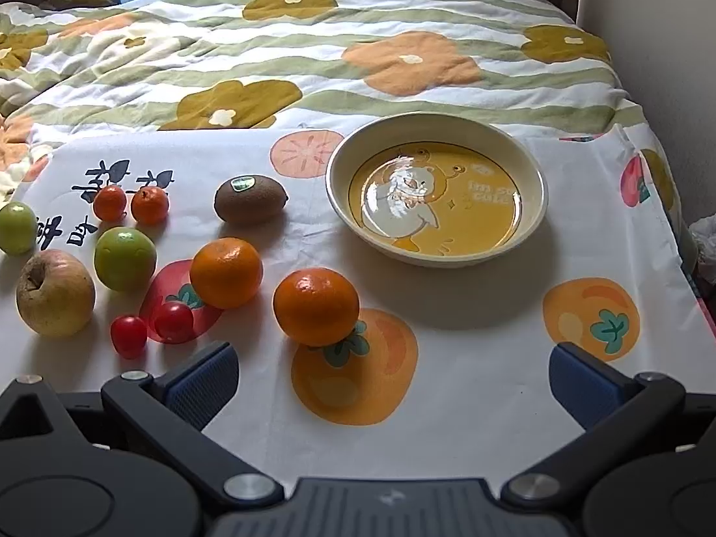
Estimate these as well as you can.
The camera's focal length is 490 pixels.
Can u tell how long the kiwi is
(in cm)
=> about 6.7 cm
